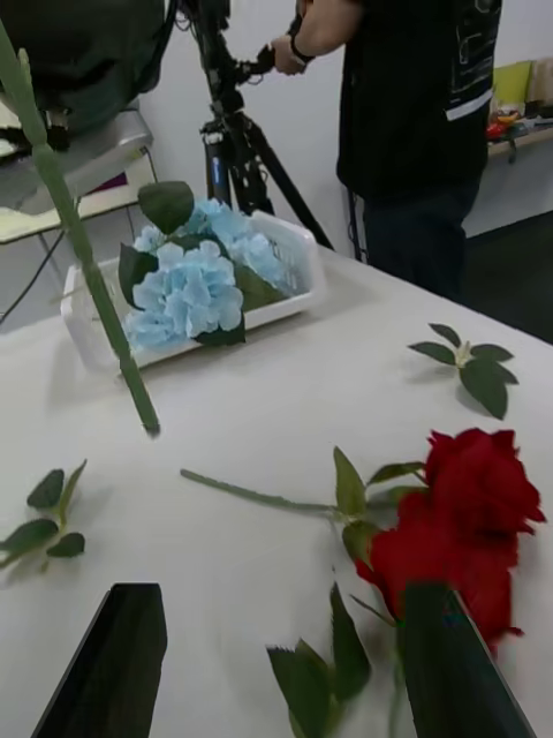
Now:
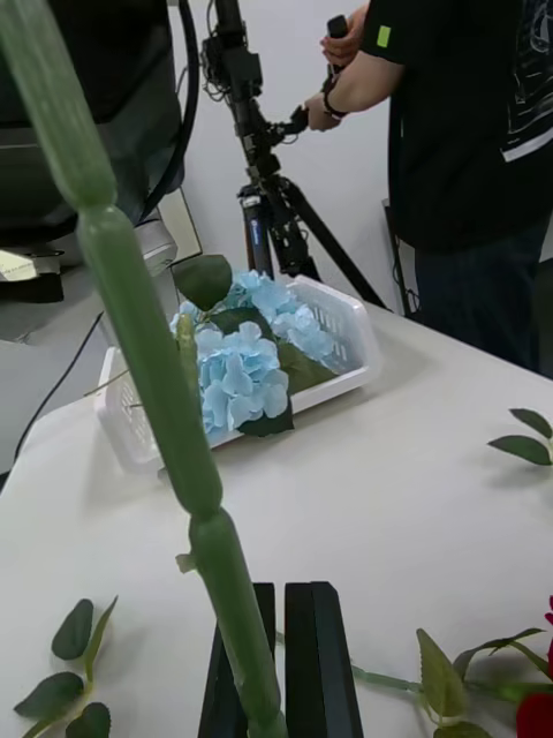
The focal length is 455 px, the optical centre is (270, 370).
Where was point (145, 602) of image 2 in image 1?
[110, 470]
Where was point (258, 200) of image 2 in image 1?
[221, 137]
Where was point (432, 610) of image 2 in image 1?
hidden
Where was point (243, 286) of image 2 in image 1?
[204, 212]
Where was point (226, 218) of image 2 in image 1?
[186, 160]
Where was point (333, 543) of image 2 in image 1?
[275, 424]
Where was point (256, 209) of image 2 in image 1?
[218, 146]
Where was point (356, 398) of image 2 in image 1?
[303, 319]
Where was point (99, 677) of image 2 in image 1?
[71, 521]
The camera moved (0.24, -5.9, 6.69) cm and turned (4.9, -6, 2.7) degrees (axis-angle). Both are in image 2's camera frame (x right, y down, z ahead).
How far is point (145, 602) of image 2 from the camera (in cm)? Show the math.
Same point in image 1: (110, 470)
Lens distortion: small
With the camera's turn undone = (110, 470) rotated by (-4.9, 6, -2.7) degrees = (165, 514)
Shift in y = 514 − 602 = -88 px
Pixels from centre = 514 − 370 = 144 px
Depth = (focal length × move down − pixels from centre × move ahead) / shift = (455 × (-5.9) − 144 × 6.69) / (-88) = (-2684.5 − 963.36) / (-88) = -3647.86 / (-88) = 41.5 cm
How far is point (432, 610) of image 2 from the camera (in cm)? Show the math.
Same point in image 1: hidden, so can't triangulate
Estimated depth ≈ 32.4 cm
